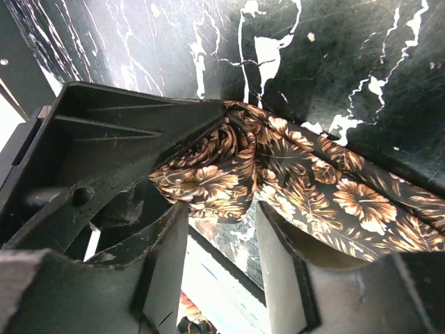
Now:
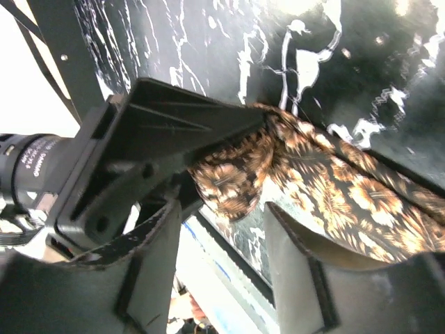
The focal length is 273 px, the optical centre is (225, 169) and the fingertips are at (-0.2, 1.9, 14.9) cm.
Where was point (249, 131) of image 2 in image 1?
[208, 130]
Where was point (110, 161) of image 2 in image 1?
[30, 192]
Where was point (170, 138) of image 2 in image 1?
[111, 151]
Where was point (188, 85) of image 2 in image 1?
[143, 85]
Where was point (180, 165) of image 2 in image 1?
[126, 182]
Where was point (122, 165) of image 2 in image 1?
[46, 195]
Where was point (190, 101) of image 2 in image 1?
[136, 103]
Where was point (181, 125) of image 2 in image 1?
[125, 134]
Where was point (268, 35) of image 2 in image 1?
[219, 21]
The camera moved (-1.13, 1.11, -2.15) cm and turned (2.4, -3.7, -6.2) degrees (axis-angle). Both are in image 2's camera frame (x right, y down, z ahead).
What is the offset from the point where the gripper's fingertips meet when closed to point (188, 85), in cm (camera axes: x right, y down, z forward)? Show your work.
In image 1: (143, 85)
Lens distortion: small
Without the rotation = (143, 85) rotated by (-2.4, 3.7, 6.2) degrees = (171, 91)
Shift in x = 171 - 188 = -17 px
Pixels from centre = 171 - 225 = -54 px
Depth = (focal length * move right - pixels from centre * move ahead) / shift = (273 * (-1.13) - (-54) * (-2.15)) / (-17) = (-308.49 - 116.1) / (-17) = -424.59 / (-17) = 25.0 cm
Right of the camera = (x - centre x) * depth / focal length = (188 - 225) * 25.0 / 273 = -3.4 cm
Down from the camera = (y - centre y) * depth / focal length = (85 - 169) * 25.0 / 273 = -7.7 cm
From the fingertips = (right, down, depth) - fingertips = (-3.4, -7.7, 25.0) - (-0.2, 1.9, 14.9) = (-3.2, -9.6, 10.1) cm
Would closing now pinch that exact spot? no
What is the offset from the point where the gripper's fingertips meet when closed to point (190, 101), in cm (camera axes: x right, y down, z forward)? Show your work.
In image 1: (136, 103)
Lens distortion: small
Without the rotation = (136, 103) rotated by (-2.4, 3.7, 6.2) degrees = (163, 108)
Shift in x = 163 - 190 = -27 px
Pixels from centre = 163 - 225 = -62 px
Depth = (focal length * move right - pixels from centre * move ahead) / shift = (273 * (-1.13) - (-62) * (-2.15)) / (-27) = (-308.49 - 133.3) / (-27) = -441.79 / (-27) = 16.4 cm
Right of the camera = (x - centre x) * depth / focal length = (190 - 225) * 16.4 / 273 = -2.1 cm
Down from the camera = (y - centre y) * depth / focal length = (101 - 169) * 16.4 / 273 = -4.1 cm
From the fingertips = (right, down, depth) - fingertips = (-2.1, -4.1, 16.4) - (-0.2, 1.9, 14.9) = (-1.9, -6.0, 1.5) cm
Would closing now pinch that exact spot? no
